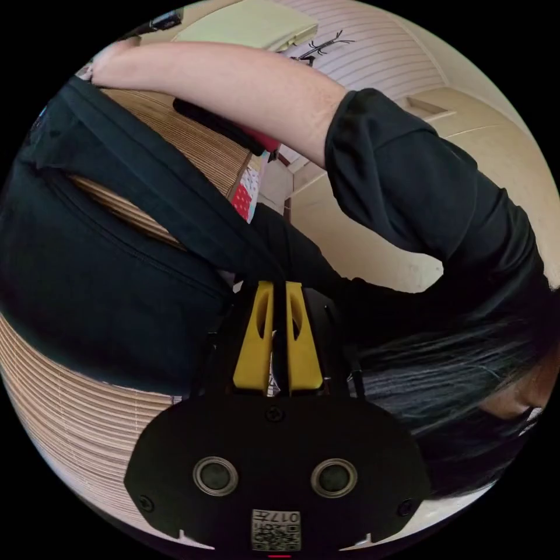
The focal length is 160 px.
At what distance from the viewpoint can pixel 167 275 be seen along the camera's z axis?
0.157m

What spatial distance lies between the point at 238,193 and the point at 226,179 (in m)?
0.041

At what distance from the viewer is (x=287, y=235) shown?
409 millimetres

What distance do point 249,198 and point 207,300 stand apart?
280 mm

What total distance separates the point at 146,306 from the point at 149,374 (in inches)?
2.70

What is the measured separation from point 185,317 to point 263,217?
324 millimetres

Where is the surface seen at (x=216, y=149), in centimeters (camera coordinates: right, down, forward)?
(-16.8, -35.0, 31.5)

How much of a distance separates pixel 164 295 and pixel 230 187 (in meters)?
0.264

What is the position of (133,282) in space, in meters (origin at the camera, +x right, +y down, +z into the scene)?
(-0.155, -0.004, 0.130)

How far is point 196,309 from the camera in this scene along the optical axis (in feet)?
0.579

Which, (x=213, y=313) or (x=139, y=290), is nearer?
(x=139, y=290)

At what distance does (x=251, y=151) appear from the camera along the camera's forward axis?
16.97 inches

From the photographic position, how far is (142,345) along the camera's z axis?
0.120m

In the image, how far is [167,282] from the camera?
6.15 inches

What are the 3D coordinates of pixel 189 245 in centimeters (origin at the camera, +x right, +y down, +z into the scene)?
(-10.5, -4.6, 16.8)

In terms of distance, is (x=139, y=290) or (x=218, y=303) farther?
(x=218, y=303)

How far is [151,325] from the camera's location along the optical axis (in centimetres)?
13.4

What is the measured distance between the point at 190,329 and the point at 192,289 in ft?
0.152

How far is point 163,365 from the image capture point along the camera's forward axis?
5.06 inches

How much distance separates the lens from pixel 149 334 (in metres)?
0.129
